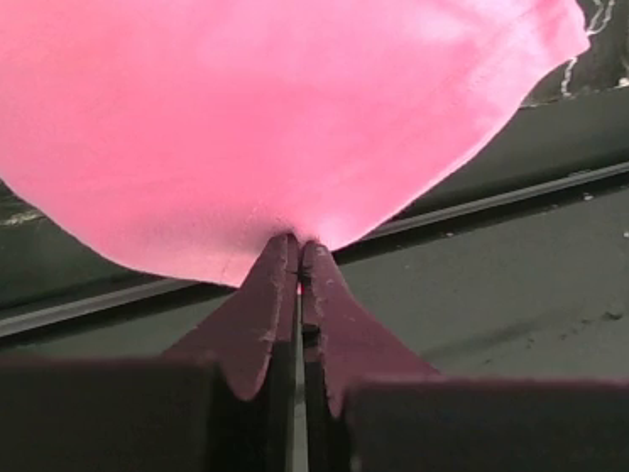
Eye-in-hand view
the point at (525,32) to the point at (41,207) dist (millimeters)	160
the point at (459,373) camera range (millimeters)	80
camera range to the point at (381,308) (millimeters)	104
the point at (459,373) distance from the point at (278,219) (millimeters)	115
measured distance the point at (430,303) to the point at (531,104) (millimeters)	86
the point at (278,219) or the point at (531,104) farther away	point at (531,104)
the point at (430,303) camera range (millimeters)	262
